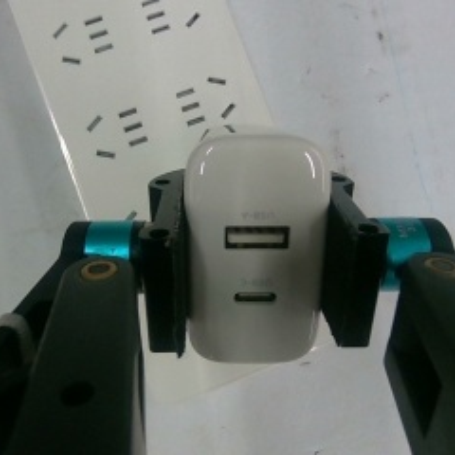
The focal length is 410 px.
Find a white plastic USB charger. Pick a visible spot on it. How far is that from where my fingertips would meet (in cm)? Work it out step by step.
Where the fingertips would meet: at (246, 251), depth ≈ 11.2 cm
White plastic USB charger: at (249, 249), depth ≈ 9.3 cm
Ahead = object depth − fingertip depth = 9.3 − 11.2 = -1.9 cm
Right of the fingertips ≈ -0.1 cm
Down from the fingertips ≈ -0.2 cm
Total distance = √(ahead² + right² + down²) = √((-1.9)² + (-0.1)² + (-0.2)²) = 1.9 cm
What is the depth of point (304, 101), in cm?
20.6
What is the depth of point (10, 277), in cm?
19.1
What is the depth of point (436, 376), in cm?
6.5
